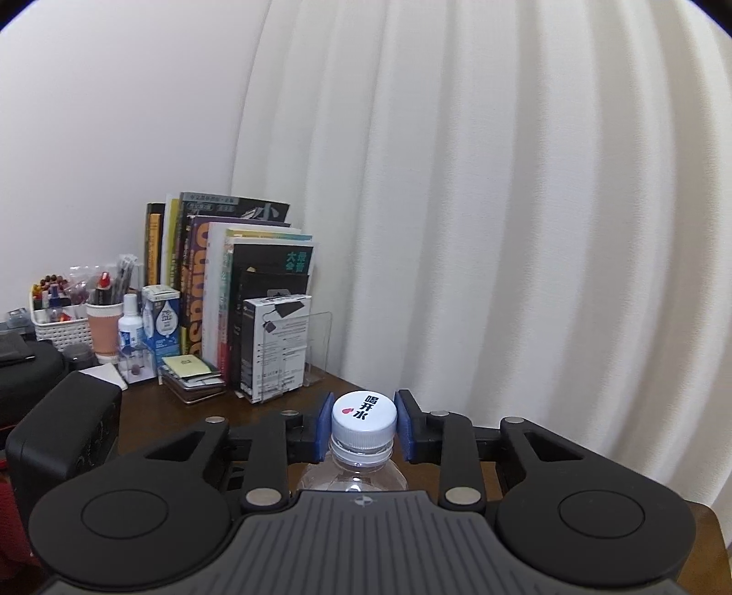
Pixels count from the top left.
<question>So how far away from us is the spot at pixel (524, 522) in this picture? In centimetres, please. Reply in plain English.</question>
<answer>The spot at pixel (524, 522) sits about 4.7 cm away.</answer>
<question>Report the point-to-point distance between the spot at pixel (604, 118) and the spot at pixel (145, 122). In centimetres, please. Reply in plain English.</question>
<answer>About 88.1 cm.</answer>
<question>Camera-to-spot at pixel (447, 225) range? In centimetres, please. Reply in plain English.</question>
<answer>I'd say 47.9 cm.</answer>
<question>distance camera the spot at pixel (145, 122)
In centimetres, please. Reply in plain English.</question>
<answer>Approximately 56.1 cm.</answer>
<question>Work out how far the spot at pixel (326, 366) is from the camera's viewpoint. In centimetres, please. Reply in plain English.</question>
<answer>I'd say 63.0 cm.</answer>
